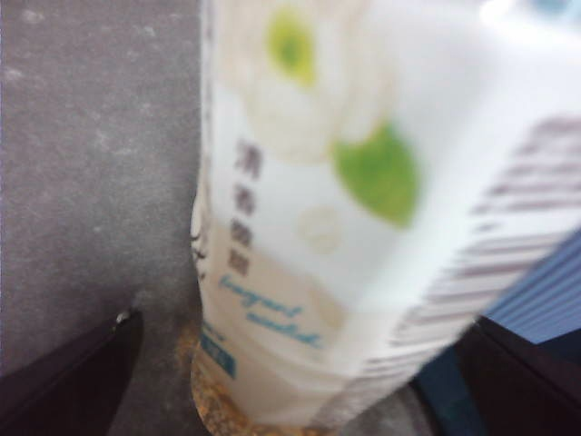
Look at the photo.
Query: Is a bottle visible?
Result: Yes
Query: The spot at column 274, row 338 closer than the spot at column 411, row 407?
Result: Yes
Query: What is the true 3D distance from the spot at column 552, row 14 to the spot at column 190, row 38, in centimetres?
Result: 32.1 cm
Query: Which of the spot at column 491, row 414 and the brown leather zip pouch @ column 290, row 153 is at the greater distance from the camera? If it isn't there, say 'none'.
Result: none
